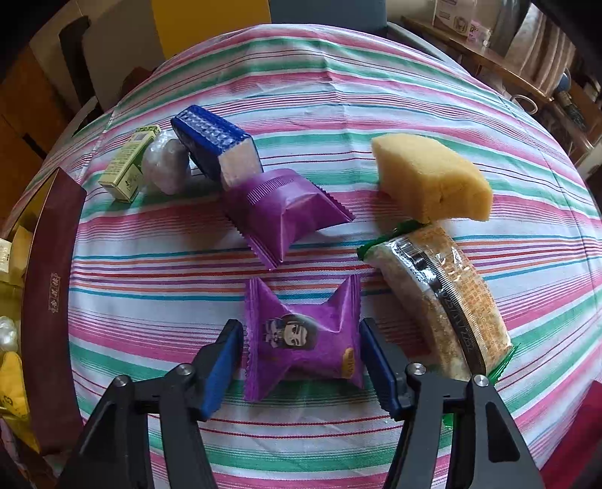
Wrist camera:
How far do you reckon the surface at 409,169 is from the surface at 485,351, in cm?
10.1
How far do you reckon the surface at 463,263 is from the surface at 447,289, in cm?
2.2
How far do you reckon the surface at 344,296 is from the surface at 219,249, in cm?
8.2
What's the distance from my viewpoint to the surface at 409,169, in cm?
10.7
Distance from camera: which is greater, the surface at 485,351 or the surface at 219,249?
surface at 219,249
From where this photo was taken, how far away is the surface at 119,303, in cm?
12.8
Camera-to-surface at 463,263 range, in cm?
10.0
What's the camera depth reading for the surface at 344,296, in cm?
10.9
